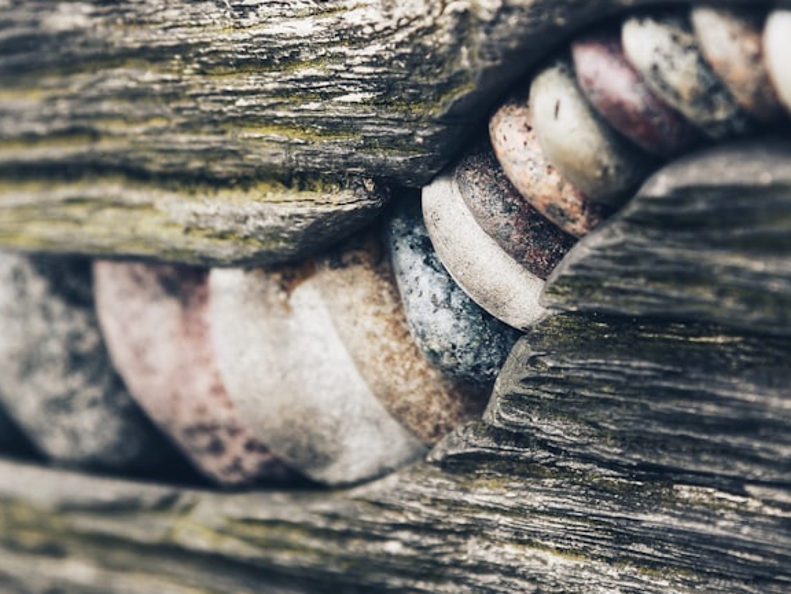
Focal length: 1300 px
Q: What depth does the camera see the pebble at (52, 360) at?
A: 0.247m
